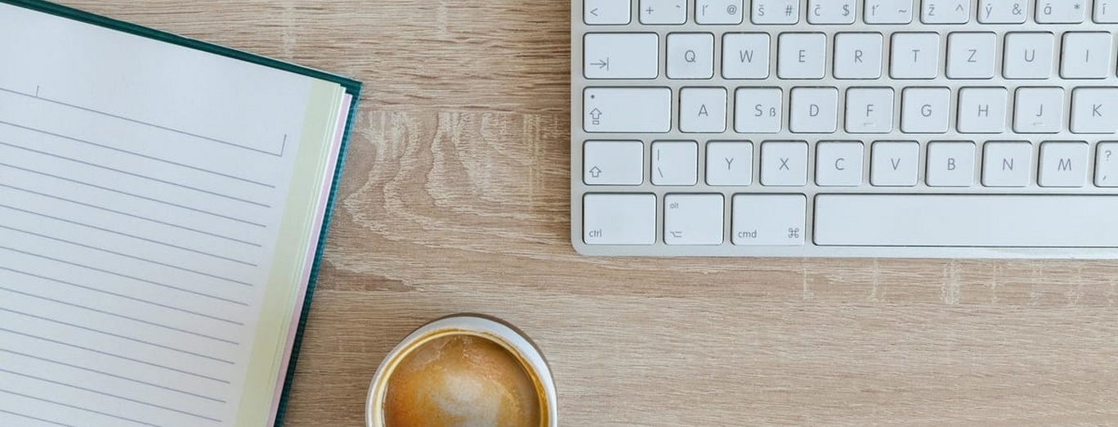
* **the keyboard key at [628, 110] ↔ point [186, 25] distance (millimetres):** 159
* **point [317, 247] distance to camera (millimetres):** 396
* **measured depth of the keyboard key at [628, 110] (millimetres):** 376
* **point [753, 306] depth (from camera) (millimetres):** 401
* **lens-to-point [186, 25] distance (millimetres):** 392
